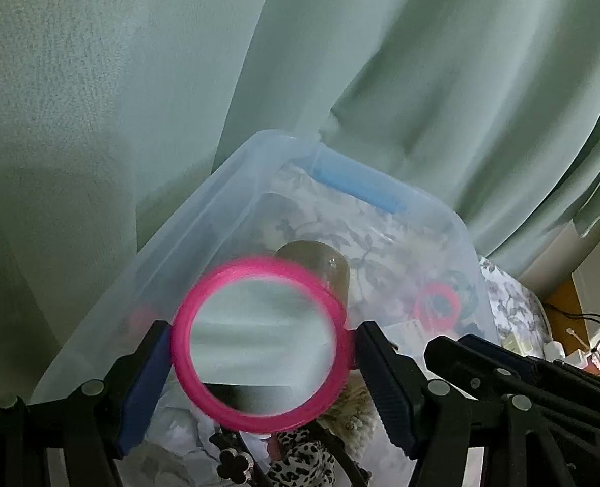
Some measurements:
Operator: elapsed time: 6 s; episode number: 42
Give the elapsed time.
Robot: 6 seconds
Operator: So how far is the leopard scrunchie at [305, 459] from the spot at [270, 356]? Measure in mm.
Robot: It comes to 127mm.
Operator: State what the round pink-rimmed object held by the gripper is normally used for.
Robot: It is a mirror, normally used for looking at one's reflection.
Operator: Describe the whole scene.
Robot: A black gripper holds a round mirror with a pink rim above a translucent plastic box. The box contains assorted small items, including a leopard-print fabric piece and a black flower-shaped ornament. Pale green curtains hang behind it, and a floral-patterned surface is visible to the right.
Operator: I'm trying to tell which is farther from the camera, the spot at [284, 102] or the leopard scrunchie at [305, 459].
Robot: The spot at [284, 102] is further.
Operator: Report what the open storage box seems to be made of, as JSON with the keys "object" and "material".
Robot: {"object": "storage box", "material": "plastic"}
